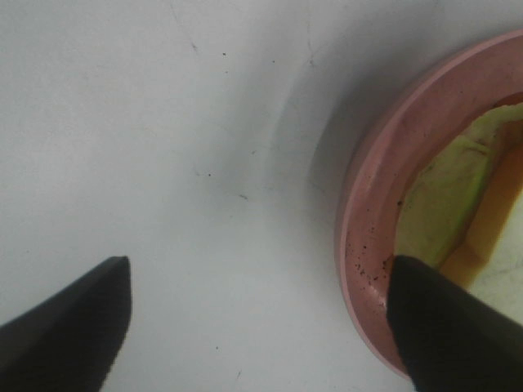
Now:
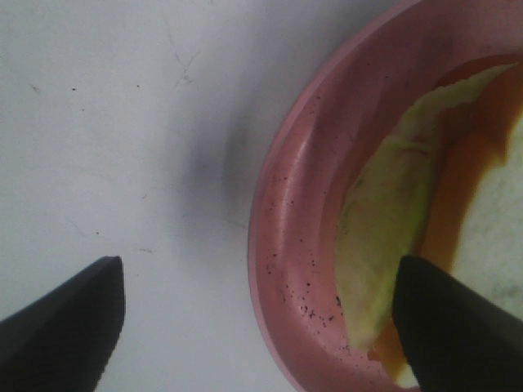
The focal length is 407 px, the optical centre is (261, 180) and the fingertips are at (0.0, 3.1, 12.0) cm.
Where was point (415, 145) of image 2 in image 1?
[478, 146]
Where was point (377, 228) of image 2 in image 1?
[436, 206]
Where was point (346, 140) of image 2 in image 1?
[421, 135]
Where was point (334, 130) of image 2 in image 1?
[414, 126]
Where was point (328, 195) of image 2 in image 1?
[397, 177]
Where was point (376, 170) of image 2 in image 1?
[444, 161]
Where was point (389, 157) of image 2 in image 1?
[456, 152]
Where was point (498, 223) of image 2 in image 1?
out of view
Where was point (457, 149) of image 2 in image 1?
[511, 151]
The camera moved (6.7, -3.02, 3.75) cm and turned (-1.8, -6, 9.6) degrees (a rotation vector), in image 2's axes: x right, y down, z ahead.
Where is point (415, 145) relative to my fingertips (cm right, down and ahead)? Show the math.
In image 1: (478, 146)
Lens distortion: small
With the camera's turn undone = (478, 146) rotated by (1.8, 6, -9.6) degrees = (527, 89)
Disparity in x = 527 − 415 = 112 px
Pixels from centre = 527 − 261 = 266 px
Depth = (focal length × move right − pixels from centre × move ahead) ÷ disparity = (407 × 6.7 − 266 × 3.75) ÷ 112 = (2726.9 − 997.5) ÷ 112 = 1729.4 ÷ 112 = 15.4 cm
Right of the camera = (x − centre x) × depth ÷ focal length = (415 − 261) × 15.4 ÷ 407 = 5.8 cm
Down from the camera = (y − centre y) × depth ÷ focal length = (145 − 180) × 15.4 ÷ 407 = -1.3 cm
Offset = (right, down, depth) − fingertips = (5.8, -1.3, 15.4) − (0.0, 3.1, 12.0) = (5.8, -4.4, 3.4) cm
If I closed now, would that point be between the fingertips? no
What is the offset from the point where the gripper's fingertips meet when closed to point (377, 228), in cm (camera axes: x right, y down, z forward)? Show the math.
In image 1: (436, 206)
Lens distortion: small
With the camera's turn undone = (436, 206) rotated by (1.8, 6, -9.6) degrees = (490, 159)
Disparity in x = 490 − 377 = 113 px
Pixels from centre = 490 − 261 = 229 px
Depth = (focal length × move right − pixels from centre × move ahead) ÷ disparity = (407 × 6.7 − 229 × 3.75) ÷ 113 = (2726.9 − 858.75) ÷ 113 = 1868.15 ÷ 113 = 16.5 cm
Right of the camera = (x − centre x) × depth ÷ focal length = (377 − 261) × 16.5 ÷ 407 = 4.7 cm
Down from the camera = (y − centre y) × depth ÷ focal length = (228 − 180) × 16.5 ÷ 407 = 1.9 cm
Offset = (right, down, depth) − fingertips = (4.7, 1.9, 16.5) − (0.0, 3.1, 12.0) = (4.7, -1.2, 4.5) cm
If I closed now, would that point be between the fingertips? no
